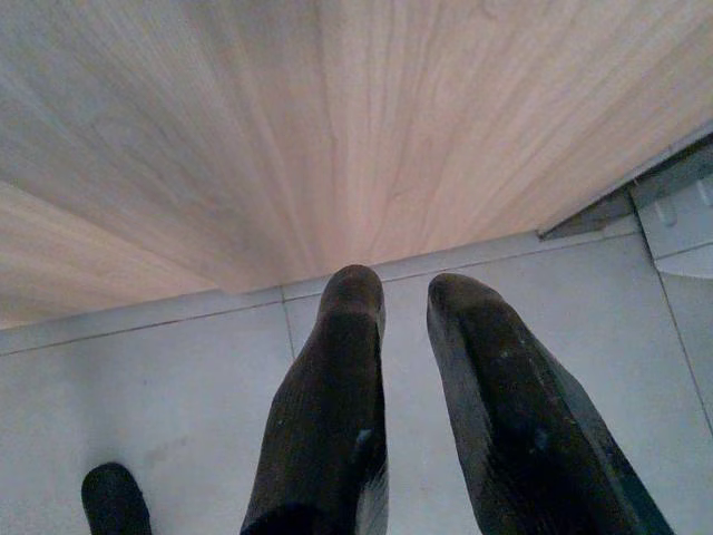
How far is the surface at (665,23) from me, looking through this camera? (Unit: inches) -> The surface at (665,23) lies at roughly 8.4 inches from the camera.
How far is the surface at (95,517) from me, looking through this camera? (Unit: inches) -> The surface at (95,517) lies at roughly 23.6 inches from the camera.
How far is the surface at (389,159) from me, looking through this camera? (Unit: inches) -> The surface at (389,159) lies at roughly 11.9 inches from the camera.
How far is the surface at (416,192) from me, looking through this camera? (Unit: inches) -> The surface at (416,192) lies at roughly 15.0 inches from the camera.
How far is the surface at (183,322) from me, looking through this camera? (Unit: inches) -> The surface at (183,322) lies at roughly 26.4 inches from the camera.
